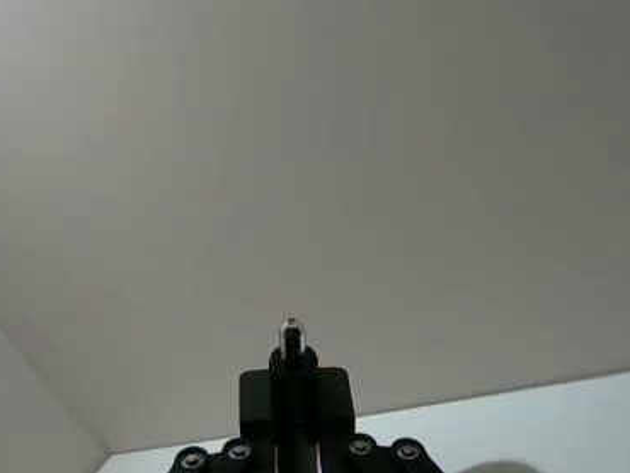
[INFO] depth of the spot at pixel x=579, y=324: 0.53 meters
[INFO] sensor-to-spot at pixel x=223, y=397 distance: 0.82 meters
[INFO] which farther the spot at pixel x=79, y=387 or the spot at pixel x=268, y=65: the spot at pixel x=79, y=387
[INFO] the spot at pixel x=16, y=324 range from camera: 0.98 meters
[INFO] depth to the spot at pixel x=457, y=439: 0.59 meters
